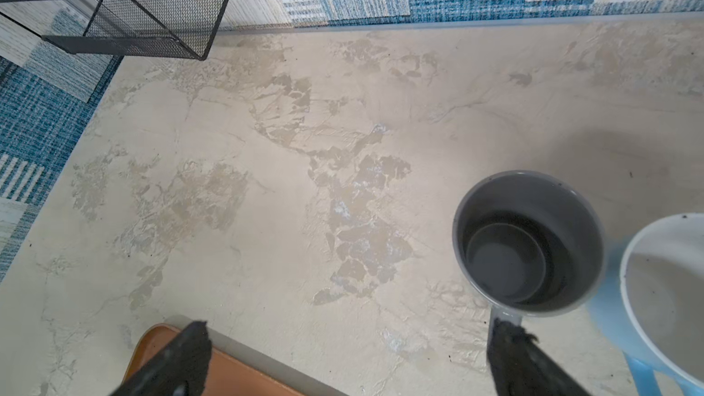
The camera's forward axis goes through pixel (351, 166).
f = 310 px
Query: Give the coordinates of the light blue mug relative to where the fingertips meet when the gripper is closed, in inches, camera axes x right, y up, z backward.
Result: 9.8, -1.6, -5.1
